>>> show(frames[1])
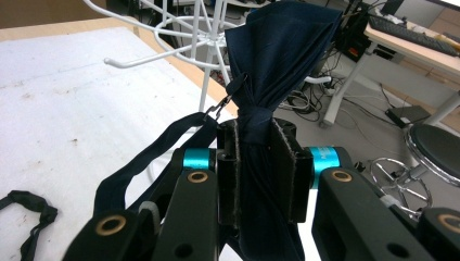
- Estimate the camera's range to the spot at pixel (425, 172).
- Approx. 42.6 inches.
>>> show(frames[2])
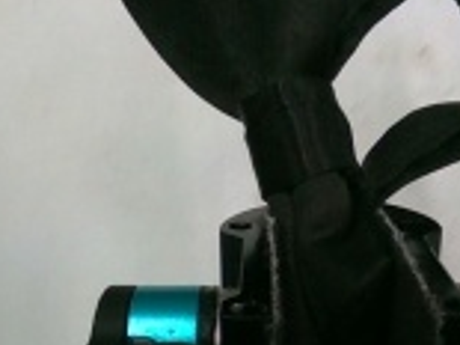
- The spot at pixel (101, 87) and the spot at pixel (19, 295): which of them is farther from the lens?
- The spot at pixel (101, 87).
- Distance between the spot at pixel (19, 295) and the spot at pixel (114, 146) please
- Approx. 2.4 inches.
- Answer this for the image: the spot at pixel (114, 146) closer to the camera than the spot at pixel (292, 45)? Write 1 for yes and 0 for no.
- 0
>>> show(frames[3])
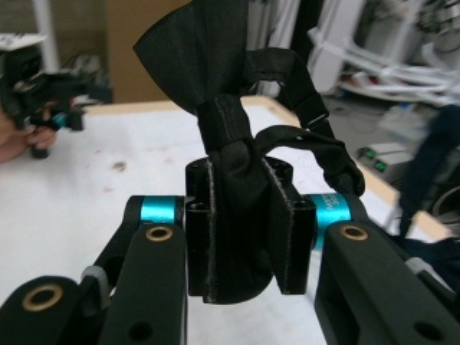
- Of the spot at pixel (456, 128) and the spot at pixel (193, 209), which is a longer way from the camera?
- The spot at pixel (456, 128).
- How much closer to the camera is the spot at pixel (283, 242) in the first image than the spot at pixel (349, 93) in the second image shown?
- 6.1 inches.
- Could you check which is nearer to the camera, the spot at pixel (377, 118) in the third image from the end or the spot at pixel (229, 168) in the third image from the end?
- The spot at pixel (229, 168) in the third image from the end.
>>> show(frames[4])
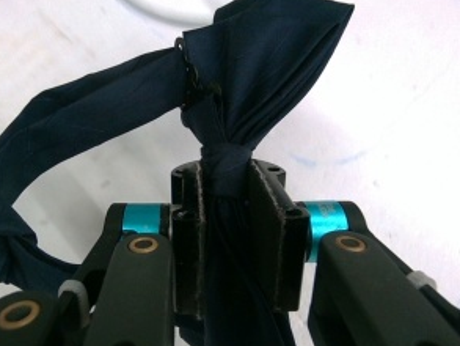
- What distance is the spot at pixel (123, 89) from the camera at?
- Approx. 3.5 inches.
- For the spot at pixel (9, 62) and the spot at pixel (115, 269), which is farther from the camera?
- The spot at pixel (9, 62).
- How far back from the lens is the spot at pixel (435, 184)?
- Approx. 7.0 inches.
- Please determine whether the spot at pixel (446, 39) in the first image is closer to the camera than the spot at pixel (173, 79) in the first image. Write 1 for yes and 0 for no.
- 0
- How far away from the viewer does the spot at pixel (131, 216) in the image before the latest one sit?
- Approx. 3.2 inches.
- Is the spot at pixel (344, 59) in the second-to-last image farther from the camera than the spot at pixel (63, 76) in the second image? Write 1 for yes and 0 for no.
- 1
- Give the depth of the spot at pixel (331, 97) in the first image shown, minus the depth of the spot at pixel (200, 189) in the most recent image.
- 71.4 inches.
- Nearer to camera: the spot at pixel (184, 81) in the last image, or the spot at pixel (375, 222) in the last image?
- The spot at pixel (184, 81) in the last image.
